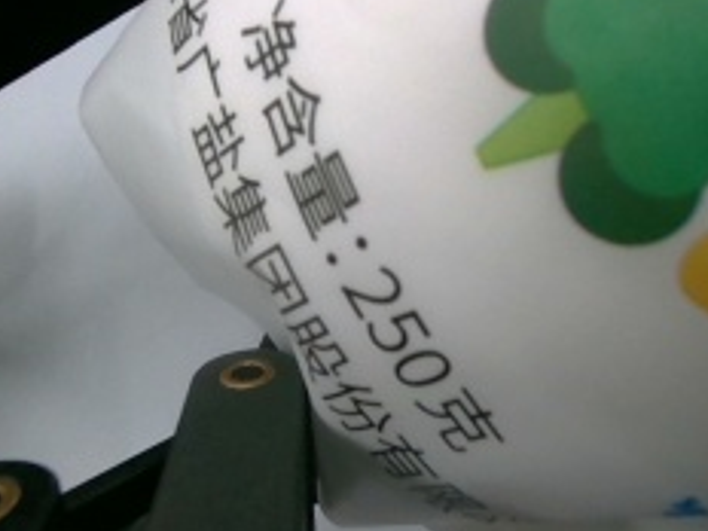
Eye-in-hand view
Query: Now find how far pixel column 254, row 489 is from pixel column 437, row 306. In cm, please.
Result: Around 2.6cm
Query: Tell me: pixel column 645, row 498 or pixel column 93, row 401, which is nearer the camera?
Result: Pixel column 645, row 498
Query: What's the range from the camera to pixel column 437, row 306? In cm, please.
Result: Around 6.1cm
Query: What's the depth of pixel column 254, row 489 in this frame? In cm, please.
Result: Around 6.8cm
Query: What's the spatial distance between pixel column 456, row 456 and pixel column 184, row 315? In cm, please.
Result: Around 16.7cm
